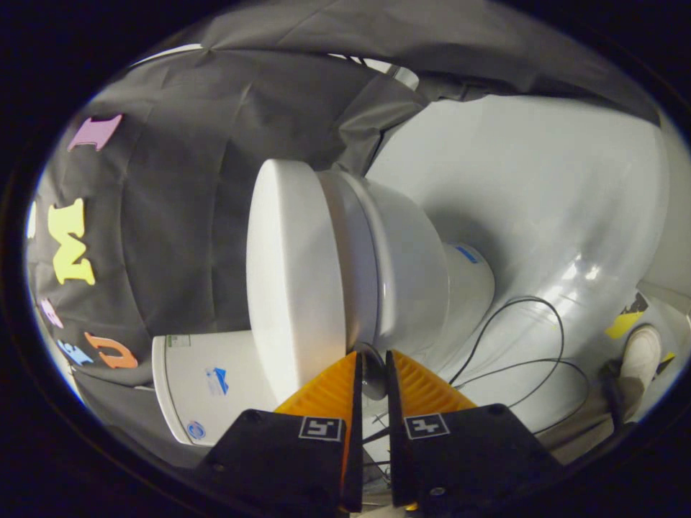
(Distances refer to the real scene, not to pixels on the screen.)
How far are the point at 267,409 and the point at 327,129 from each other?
42.69 inches

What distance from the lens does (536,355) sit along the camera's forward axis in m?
0.296

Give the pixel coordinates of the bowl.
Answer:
(411,266)

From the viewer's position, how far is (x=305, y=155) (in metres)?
0.884

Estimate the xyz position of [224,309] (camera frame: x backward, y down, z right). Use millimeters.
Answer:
(-1085, 296, -653)

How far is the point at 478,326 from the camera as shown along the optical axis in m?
0.423

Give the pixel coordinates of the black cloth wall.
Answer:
(188, 216)

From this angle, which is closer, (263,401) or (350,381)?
(350,381)

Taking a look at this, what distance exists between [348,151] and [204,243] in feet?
2.527

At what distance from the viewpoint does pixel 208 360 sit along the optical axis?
0.440 metres

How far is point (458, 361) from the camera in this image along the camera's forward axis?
44.6 cm

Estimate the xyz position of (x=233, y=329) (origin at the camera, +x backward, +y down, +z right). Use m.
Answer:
(-1.180, 0.458, -0.664)

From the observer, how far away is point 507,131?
0.364 m

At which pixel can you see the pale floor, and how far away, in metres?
[553,186], 0.291 metres

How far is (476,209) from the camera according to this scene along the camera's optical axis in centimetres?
45.8

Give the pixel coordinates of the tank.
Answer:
(201, 385)

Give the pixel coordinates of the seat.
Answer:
(346, 259)

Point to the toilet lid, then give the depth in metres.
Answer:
(291, 277), 0.131 metres

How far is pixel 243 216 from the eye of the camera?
3.034 feet

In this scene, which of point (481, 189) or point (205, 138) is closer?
point (481, 189)

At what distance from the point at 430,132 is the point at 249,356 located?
34.55 inches

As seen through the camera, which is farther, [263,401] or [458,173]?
[458,173]

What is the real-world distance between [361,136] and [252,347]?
94.3 cm
